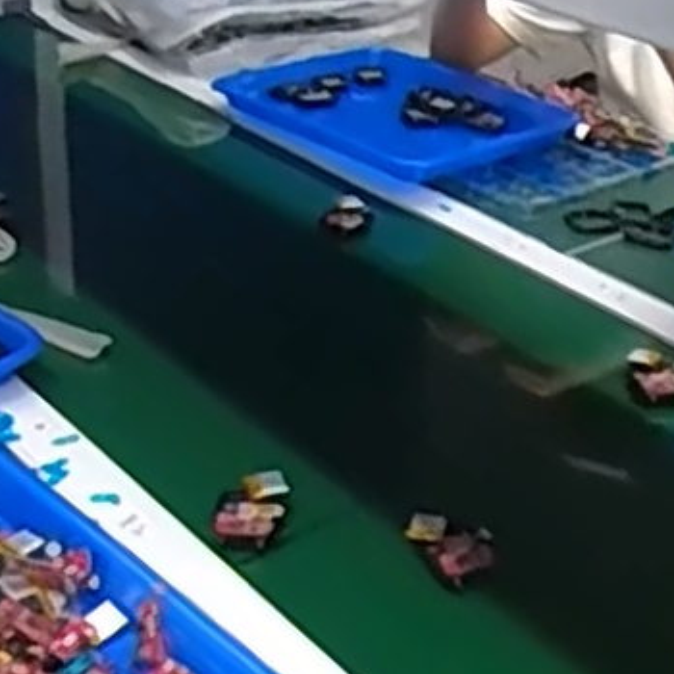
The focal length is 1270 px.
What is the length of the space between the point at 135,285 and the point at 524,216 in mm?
722

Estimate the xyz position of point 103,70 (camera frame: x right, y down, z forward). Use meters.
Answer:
(-0.269, -0.309, 1.487)

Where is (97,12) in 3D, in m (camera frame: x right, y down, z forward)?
(-0.279, -0.381, 1.501)

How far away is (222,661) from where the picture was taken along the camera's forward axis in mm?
623

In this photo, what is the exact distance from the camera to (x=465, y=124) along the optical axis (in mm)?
1222

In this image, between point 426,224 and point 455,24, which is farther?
point 455,24

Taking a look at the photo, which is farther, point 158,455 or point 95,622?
point 158,455

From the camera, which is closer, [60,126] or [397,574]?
[397,574]

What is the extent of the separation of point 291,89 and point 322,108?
0.050 m

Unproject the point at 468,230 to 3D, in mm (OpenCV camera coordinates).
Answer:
(115, -93, 1102)

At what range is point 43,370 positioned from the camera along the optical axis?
0.872 meters

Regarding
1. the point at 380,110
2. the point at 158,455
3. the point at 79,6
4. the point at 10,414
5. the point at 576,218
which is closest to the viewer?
the point at 10,414

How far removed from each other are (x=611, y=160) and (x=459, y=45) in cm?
22.0

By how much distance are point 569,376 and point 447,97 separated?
12.23 inches

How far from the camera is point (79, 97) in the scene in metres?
1.538

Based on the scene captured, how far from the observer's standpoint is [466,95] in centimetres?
123.9

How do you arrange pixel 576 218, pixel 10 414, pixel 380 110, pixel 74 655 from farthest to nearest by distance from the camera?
pixel 380 110 > pixel 576 218 > pixel 10 414 > pixel 74 655

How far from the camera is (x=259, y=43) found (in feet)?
4.549

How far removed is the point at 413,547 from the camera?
71.1 cm

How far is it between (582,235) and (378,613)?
1.562 ft

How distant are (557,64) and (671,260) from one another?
54.0cm

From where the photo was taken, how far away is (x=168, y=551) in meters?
0.732

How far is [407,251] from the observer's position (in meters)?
1.098
